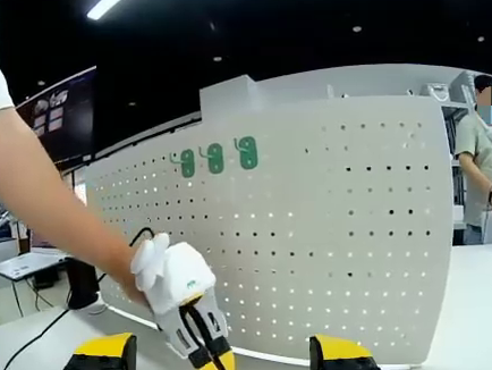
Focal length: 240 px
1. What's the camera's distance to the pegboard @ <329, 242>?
28.1 cm
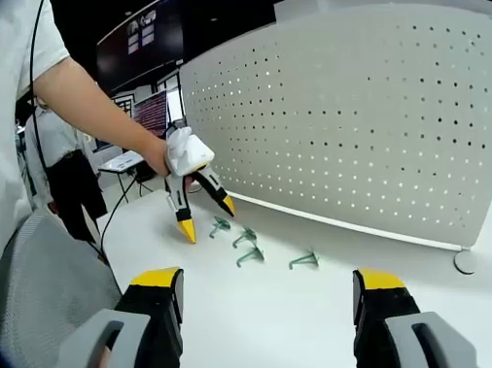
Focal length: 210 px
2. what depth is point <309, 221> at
38.5 cm
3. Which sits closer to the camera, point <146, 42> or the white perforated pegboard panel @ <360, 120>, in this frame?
The white perforated pegboard panel @ <360, 120>
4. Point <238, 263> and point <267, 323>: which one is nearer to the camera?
Point <267, 323>
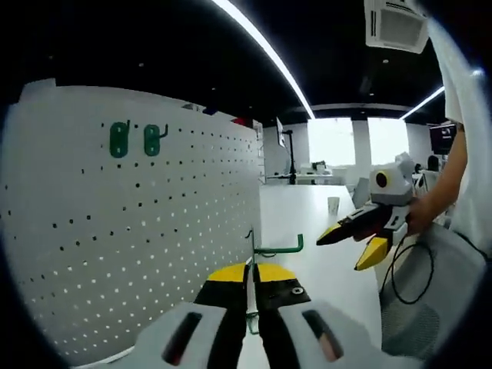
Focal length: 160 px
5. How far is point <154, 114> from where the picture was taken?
18.7 cm
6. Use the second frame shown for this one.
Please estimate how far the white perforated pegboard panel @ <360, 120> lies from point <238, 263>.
28.5 cm
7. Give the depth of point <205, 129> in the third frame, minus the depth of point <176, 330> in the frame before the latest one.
20.6 cm
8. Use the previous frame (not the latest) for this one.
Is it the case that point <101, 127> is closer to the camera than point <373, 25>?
No
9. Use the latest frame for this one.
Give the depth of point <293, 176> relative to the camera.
221.3 cm
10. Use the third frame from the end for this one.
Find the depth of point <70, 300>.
48.2 cm
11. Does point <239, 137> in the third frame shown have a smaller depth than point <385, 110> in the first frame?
No
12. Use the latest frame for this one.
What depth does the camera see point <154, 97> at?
234.1 cm
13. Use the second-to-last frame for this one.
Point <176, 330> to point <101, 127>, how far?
33.8 cm
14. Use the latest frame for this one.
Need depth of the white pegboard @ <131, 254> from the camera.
16.1 cm
